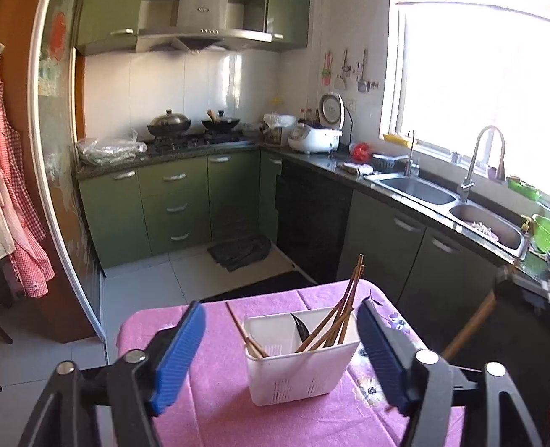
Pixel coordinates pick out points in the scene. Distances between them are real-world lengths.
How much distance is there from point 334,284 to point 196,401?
1.363 ft

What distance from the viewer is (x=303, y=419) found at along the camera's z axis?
1.004 feet

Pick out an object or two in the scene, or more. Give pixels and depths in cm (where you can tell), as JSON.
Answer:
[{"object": "dark utensil", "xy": [302, 326], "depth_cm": 30.8}, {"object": "double sink", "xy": [450, 200]}, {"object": "rice cooker", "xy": [316, 137], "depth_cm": 152.7}, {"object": "white utensil holder", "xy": [302, 370], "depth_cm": 28.2}]

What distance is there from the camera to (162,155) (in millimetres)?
1507

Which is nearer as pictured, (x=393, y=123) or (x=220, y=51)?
(x=393, y=123)

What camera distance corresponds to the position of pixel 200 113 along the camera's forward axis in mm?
1979

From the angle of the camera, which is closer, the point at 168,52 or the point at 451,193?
the point at 451,193

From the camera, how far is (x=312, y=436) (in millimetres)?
279

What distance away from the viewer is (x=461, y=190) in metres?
1.003

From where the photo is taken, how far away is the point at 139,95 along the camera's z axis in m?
1.645

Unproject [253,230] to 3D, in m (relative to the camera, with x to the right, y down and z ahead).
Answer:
(-0.174, 0.056, 2.120)

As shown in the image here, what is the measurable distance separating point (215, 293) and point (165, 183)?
0.780 m

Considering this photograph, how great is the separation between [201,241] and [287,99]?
1452 mm

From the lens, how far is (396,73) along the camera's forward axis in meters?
1.404

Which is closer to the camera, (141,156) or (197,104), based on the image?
(141,156)

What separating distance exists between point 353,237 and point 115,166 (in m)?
1.431

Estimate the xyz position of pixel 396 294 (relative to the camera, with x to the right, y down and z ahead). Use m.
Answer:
(0.547, 0.313, 1.035)

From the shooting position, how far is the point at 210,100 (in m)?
1.982
